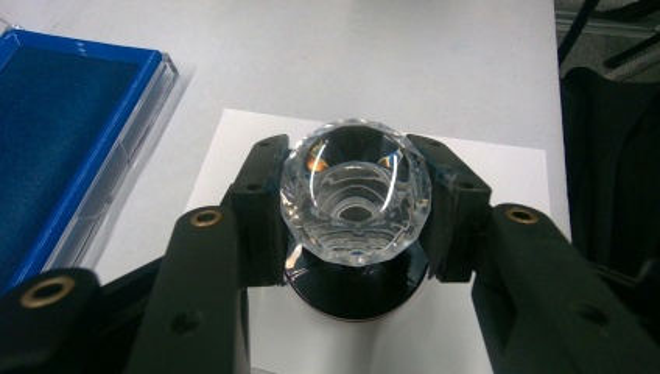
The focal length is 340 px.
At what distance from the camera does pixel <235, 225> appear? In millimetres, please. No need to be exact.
76 mm

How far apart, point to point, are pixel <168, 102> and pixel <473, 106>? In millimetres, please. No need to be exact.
148 mm

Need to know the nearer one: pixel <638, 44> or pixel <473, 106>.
pixel <473, 106>

